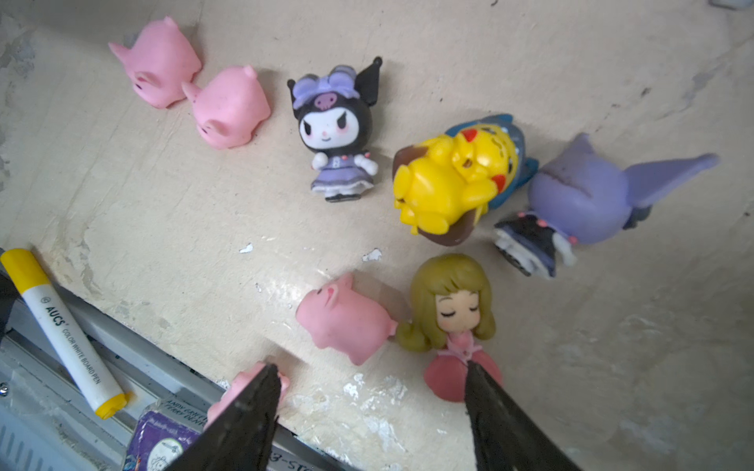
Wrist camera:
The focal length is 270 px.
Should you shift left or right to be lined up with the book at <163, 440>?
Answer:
left
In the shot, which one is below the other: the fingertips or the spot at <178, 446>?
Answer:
The spot at <178, 446> appears below the fingertips in the shot.
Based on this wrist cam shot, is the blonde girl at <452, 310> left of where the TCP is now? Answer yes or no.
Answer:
no
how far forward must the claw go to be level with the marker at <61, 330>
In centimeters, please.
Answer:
Estimated 7.5 cm.
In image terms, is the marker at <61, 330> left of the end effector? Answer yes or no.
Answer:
yes
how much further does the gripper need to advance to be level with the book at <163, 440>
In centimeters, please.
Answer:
Still 2.5 cm.
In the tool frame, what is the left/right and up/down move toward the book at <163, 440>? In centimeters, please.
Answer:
Aligning the claw with the book at <163, 440> in the gripper frame takes 11.9 cm to the left and 8.1 cm down.
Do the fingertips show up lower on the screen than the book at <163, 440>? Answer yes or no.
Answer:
No.
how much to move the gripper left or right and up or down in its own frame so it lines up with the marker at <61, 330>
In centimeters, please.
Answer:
Shift 21.2 cm to the left and 5.1 cm down.
